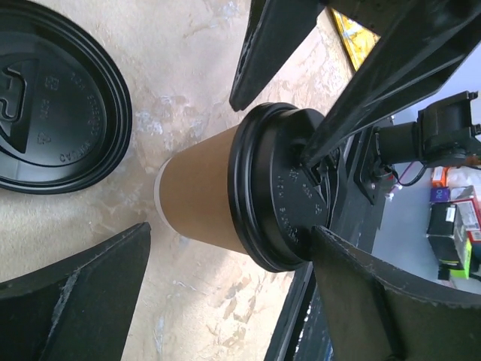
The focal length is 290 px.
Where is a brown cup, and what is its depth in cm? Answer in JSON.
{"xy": [191, 183], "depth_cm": 16.1}
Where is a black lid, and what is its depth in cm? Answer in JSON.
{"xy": [65, 107], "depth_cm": 15.9}
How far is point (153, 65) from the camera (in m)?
0.207
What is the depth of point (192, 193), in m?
0.159
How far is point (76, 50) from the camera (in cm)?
16.1
